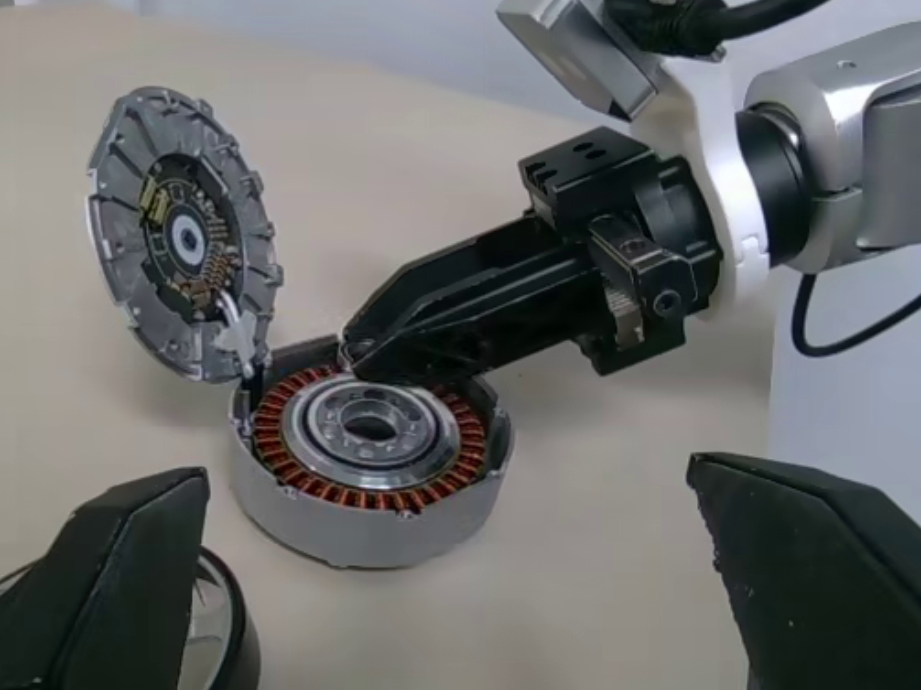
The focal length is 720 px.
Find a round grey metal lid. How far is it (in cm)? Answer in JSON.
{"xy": [182, 233], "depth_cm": 20.8}
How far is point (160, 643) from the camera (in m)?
0.081
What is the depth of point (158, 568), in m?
0.083
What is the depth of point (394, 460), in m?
0.206
